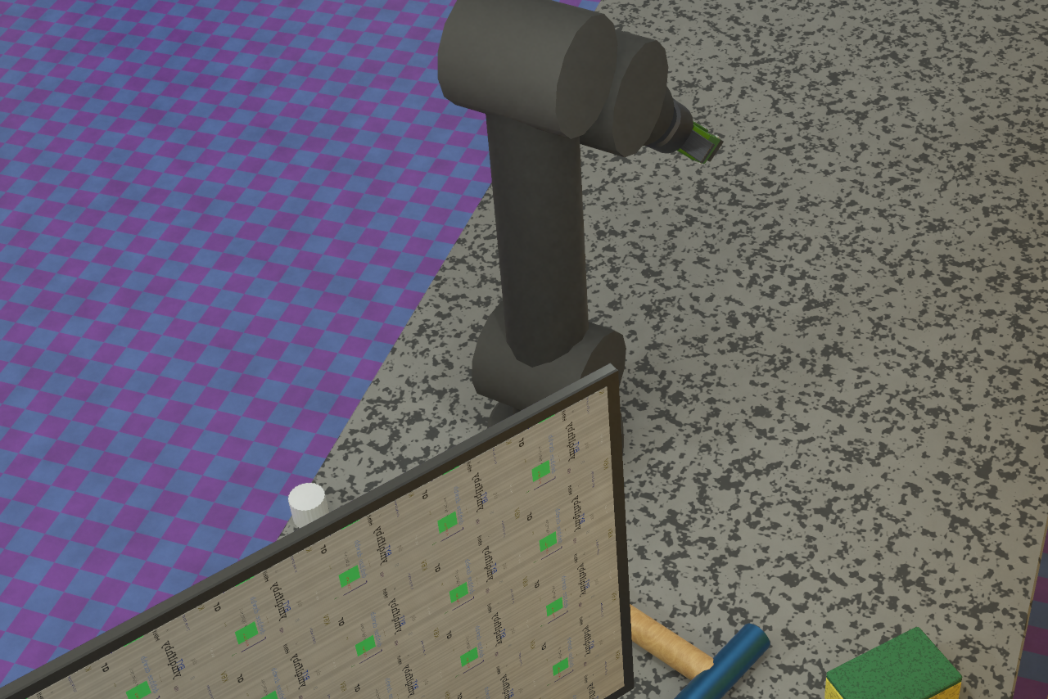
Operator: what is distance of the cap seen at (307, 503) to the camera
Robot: 5.1 feet
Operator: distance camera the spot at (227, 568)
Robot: 3.1 feet
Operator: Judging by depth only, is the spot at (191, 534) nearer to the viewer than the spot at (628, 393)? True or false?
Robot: False
